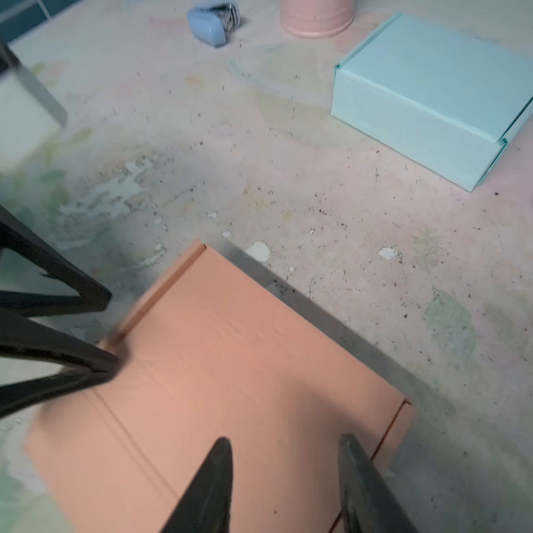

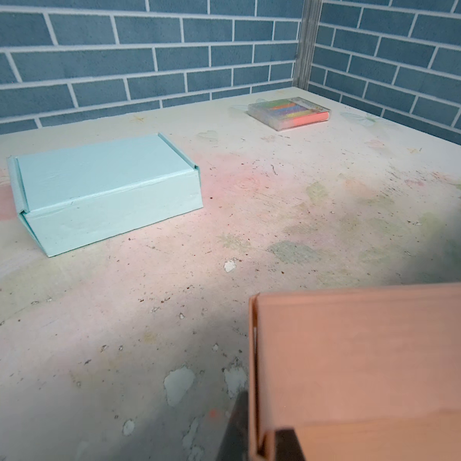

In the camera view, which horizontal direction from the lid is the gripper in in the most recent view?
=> Right.
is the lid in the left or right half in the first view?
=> Right.
